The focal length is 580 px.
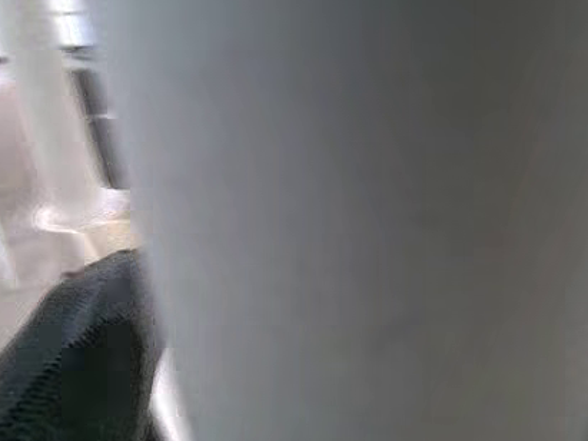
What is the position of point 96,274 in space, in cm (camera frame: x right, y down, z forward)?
(-2.6, 0.7, 7.7)

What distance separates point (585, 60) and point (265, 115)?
25 mm

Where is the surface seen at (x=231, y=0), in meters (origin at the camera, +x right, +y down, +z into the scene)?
(-0.005, -0.017, 0.045)

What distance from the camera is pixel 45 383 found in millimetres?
61

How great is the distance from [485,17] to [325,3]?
0.012 meters

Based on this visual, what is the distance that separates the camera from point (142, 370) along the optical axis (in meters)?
0.078

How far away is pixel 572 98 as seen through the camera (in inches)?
1.79

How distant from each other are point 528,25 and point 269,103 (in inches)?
0.81

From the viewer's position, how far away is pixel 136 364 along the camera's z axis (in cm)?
7.7

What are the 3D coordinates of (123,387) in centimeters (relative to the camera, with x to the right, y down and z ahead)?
(-2.2, 2.1, 7.4)

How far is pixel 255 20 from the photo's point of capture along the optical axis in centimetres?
4.5

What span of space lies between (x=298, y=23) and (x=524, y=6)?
0.055 feet

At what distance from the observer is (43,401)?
60mm

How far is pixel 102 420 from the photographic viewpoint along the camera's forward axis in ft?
0.227

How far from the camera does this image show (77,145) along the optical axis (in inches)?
14.08

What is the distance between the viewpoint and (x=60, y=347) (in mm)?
64
